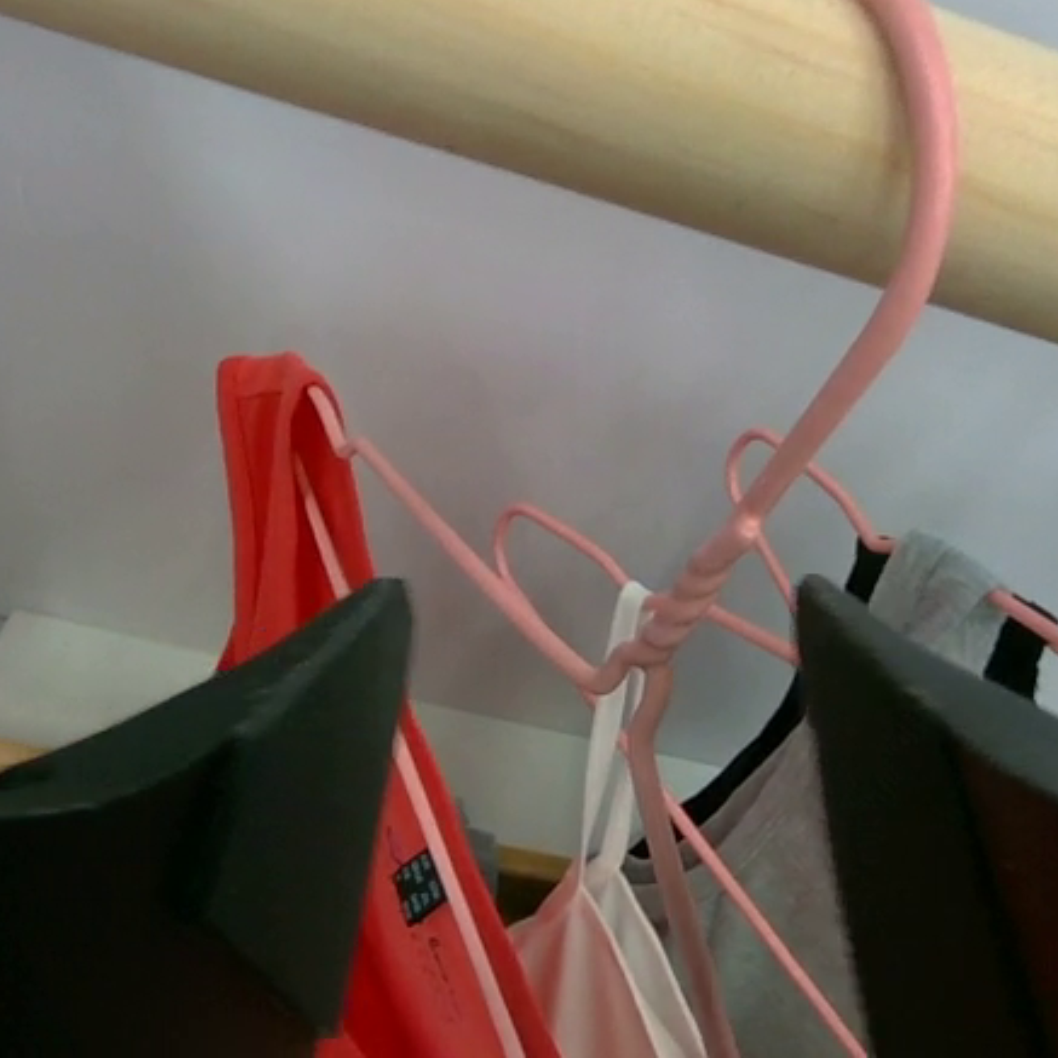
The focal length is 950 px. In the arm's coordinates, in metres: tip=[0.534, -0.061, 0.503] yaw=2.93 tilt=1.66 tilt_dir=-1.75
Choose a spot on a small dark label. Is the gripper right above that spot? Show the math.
Small dark label: at (417, 882)
Spot straight below the gripper: (427, 940)
Offset right in the picture ≈ -0.006 m
Offset up in the picture ≈ 0.012 m
Picture right, in the arm's axes = (cos(yaw), sin(yaw)) = (cos(2.93), sin(2.93)) = (-0.978, 0.210)
Picture up, in the arm's axes = (-sin(yaw), cos(yaw)) = (-0.210, -0.978)
Move = offset right × picture right + offset up × picture up = -0.006 × (-0.978, 0.210) + 0.012 × (-0.210, -0.978) = (0.003, -0.013) m
Target = tip + move = (0.534, -0.061) + (0.003, -0.013) = (0.537, -0.074) m
Distance to move = √(0.003² + (-0.013)²) = 0.013 m
Lined up (within 0.02 m)? 0.013 < 0.02, so yes
